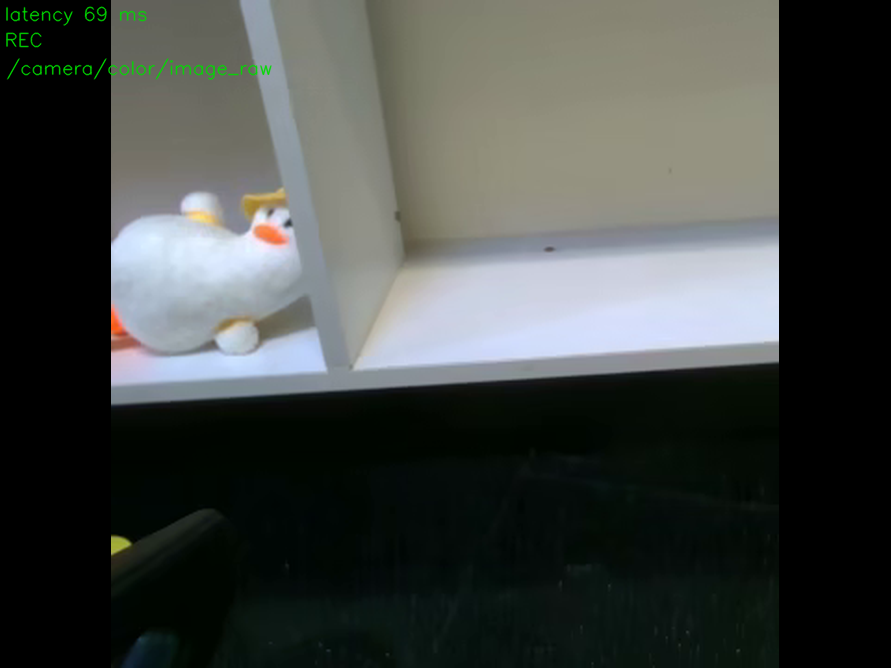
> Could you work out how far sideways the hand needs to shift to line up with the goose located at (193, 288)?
left: 18.2 cm
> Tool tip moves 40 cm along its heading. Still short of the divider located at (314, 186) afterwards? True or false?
false
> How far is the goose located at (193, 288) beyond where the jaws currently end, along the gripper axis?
about 22.3 cm
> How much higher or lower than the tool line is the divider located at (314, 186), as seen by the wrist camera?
up: 0.3 cm
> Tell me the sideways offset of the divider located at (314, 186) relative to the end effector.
left: 10.2 cm
